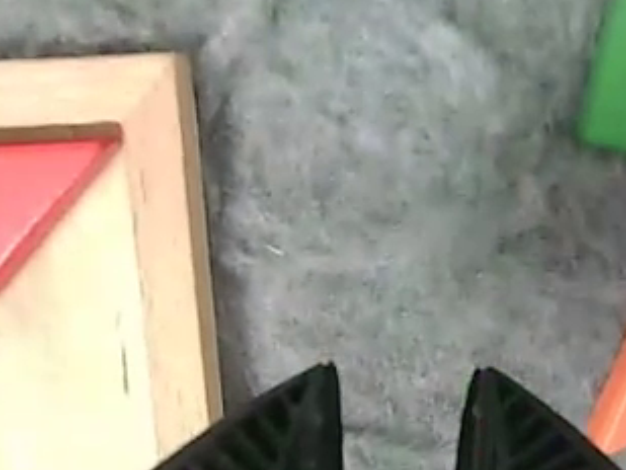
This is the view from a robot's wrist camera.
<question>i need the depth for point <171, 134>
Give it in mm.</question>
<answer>149</answer>
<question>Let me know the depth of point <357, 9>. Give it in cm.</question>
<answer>15.0</answer>
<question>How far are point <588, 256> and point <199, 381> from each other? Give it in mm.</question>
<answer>69</answer>
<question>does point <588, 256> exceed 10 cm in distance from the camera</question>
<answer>Yes.</answer>
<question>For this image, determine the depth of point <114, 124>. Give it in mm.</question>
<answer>151</answer>
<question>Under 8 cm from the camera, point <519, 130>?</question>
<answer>No.</answer>
